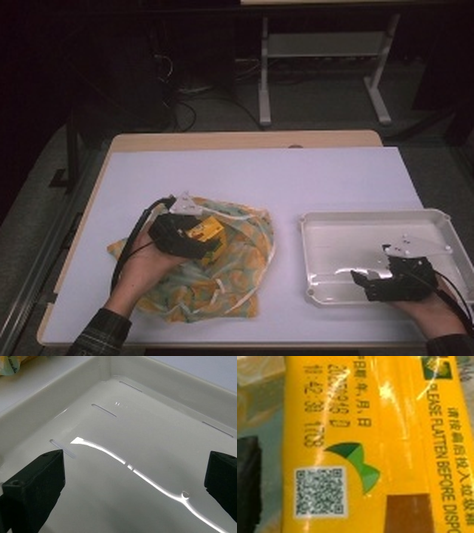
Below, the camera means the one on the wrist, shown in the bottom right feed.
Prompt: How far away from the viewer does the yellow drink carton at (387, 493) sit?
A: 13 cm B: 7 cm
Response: B

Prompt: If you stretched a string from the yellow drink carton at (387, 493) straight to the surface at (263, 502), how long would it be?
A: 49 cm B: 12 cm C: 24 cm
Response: B

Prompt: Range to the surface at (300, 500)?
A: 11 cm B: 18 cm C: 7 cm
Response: C

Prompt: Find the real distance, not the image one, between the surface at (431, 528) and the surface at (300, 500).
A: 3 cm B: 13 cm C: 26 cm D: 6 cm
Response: A

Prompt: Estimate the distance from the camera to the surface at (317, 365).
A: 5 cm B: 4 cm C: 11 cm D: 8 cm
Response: D

